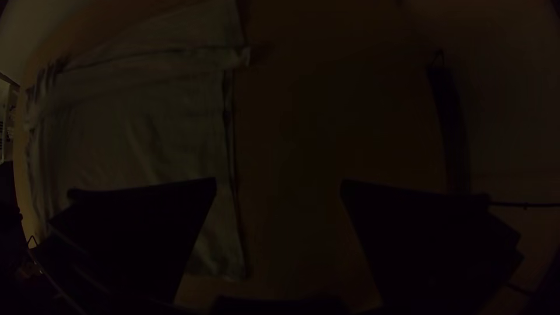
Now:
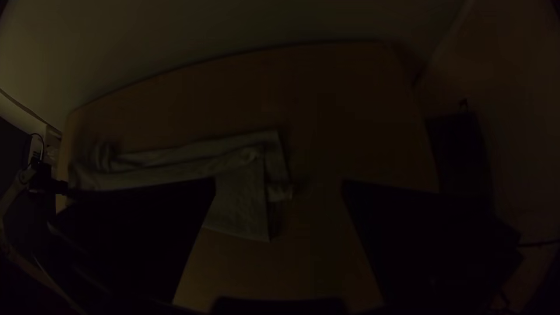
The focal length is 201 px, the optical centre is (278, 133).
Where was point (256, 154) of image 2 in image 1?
[210, 19]
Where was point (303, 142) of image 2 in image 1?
[266, 9]
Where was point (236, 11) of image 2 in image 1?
out of view
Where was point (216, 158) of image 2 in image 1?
[163, 32]
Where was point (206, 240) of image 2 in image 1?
[139, 133]
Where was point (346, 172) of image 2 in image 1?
[318, 40]
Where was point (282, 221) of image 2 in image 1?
[236, 93]
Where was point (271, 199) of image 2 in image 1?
[223, 65]
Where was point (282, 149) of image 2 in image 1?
[241, 15]
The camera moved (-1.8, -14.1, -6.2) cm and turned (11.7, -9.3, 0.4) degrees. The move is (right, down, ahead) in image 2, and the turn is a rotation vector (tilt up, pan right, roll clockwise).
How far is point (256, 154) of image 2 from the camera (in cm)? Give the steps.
Same point in image 1: (210, 19)
Lens distortion: too large to triangulate
Estimated depth ≈ 33.6 cm
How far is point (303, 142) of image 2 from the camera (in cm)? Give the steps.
Same point in image 1: (266, 9)
Lens distortion: too large to triangulate
Estimated depth ≈ 34.5 cm
